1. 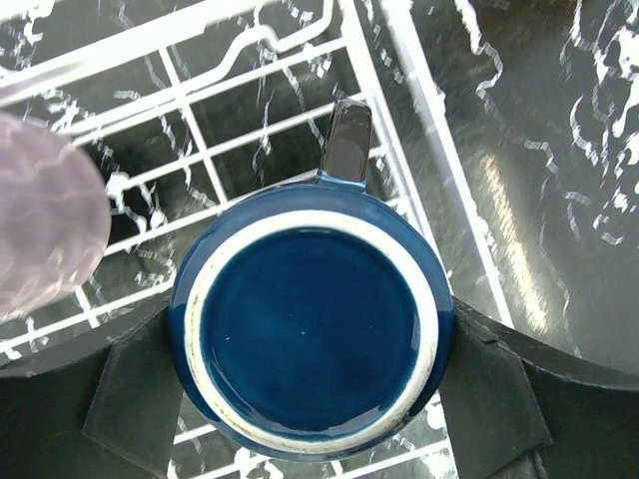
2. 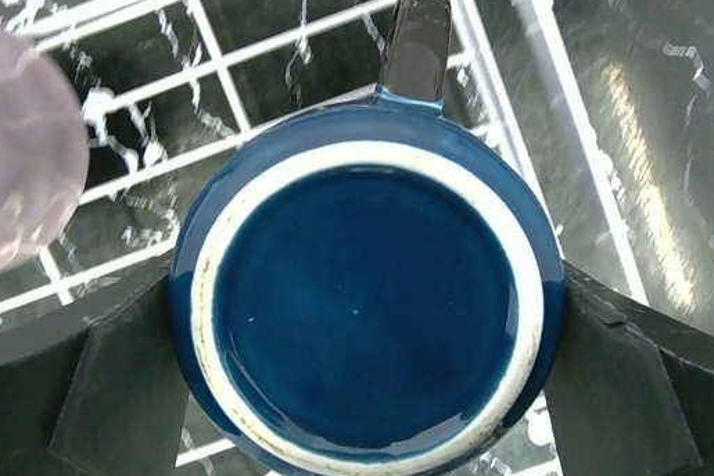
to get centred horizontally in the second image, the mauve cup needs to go right.
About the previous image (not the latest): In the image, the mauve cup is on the left.
